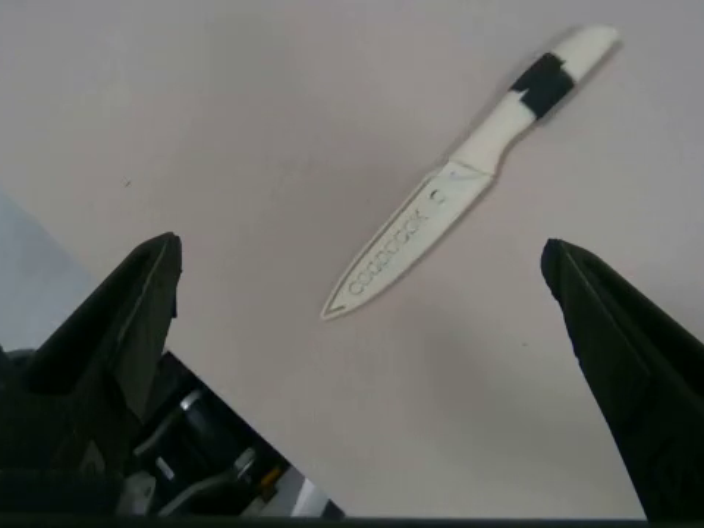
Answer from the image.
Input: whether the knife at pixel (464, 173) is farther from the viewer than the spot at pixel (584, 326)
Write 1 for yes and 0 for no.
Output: 1
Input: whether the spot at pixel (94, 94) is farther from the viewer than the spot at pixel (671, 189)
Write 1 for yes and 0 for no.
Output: 1
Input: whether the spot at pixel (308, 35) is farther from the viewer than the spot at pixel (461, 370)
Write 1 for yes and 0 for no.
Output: 1
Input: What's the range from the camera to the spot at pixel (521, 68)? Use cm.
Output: The camera is separated from the spot at pixel (521, 68) by 25.2 cm.
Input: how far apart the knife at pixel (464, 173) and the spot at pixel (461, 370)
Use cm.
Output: The estimated distance from the spot at pixel (461, 370) to the knife at pixel (464, 173) is 9.8 cm.
